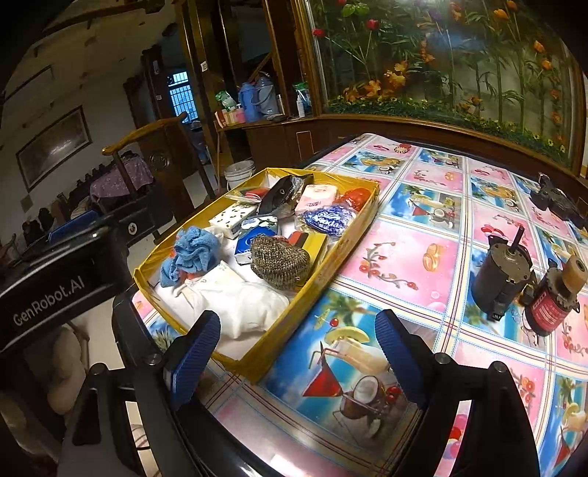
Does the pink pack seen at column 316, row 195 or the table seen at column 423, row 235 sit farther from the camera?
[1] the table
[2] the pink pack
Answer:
2
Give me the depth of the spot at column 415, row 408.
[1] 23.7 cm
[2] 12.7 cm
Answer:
2
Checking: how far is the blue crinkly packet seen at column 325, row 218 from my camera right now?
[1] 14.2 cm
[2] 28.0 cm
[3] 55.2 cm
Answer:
2
